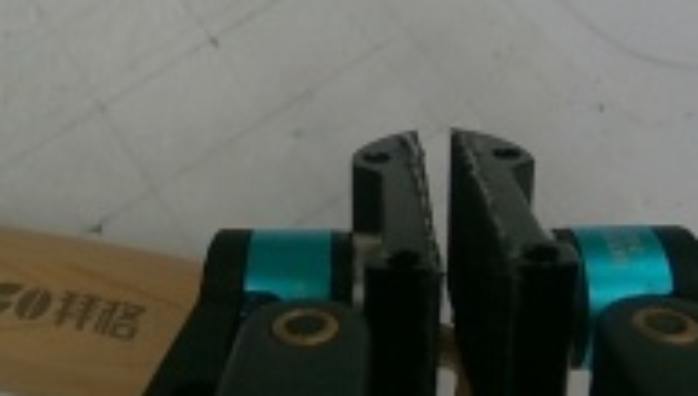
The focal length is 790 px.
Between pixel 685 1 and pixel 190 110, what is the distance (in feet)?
0.31

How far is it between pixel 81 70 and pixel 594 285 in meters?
0.10

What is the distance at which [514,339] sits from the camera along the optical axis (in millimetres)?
75

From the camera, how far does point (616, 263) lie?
7.7cm

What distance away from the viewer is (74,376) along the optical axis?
0.10 meters

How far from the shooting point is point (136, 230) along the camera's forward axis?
135 millimetres

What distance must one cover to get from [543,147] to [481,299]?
0.203 feet

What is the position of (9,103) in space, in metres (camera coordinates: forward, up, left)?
(0.144, 0.017, 0.062)

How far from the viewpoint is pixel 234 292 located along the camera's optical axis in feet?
0.26

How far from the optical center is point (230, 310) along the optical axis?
0.261ft

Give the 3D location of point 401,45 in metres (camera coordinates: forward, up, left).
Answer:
(0.145, 0.028, -0.010)

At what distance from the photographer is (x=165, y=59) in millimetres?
146

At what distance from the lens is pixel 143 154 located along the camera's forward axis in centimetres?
14.0

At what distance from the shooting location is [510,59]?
14.3 centimetres

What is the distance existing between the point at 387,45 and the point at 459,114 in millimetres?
19

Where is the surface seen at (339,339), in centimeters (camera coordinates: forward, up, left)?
(6.5, -1.2, 0.1)

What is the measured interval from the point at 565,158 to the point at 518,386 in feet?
0.23

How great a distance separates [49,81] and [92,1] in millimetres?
18
